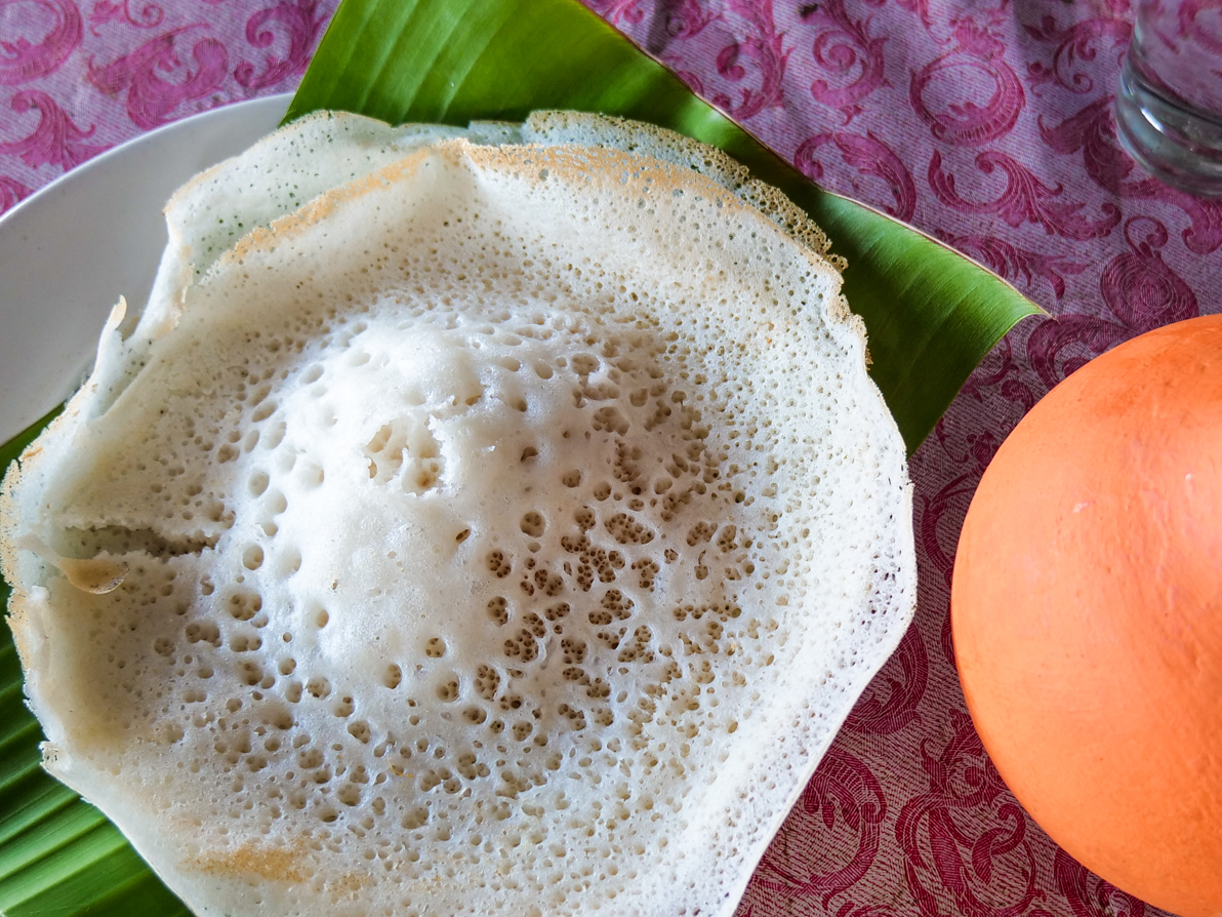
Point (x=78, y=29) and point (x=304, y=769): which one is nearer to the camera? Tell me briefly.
It's point (x=304, y=769).

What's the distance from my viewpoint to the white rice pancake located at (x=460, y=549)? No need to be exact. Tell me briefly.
I'd say 361 millimetres.

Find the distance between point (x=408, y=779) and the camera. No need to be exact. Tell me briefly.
It's 366 millimetres away.

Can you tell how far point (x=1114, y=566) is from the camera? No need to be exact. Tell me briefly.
312 millimetres, roughly.

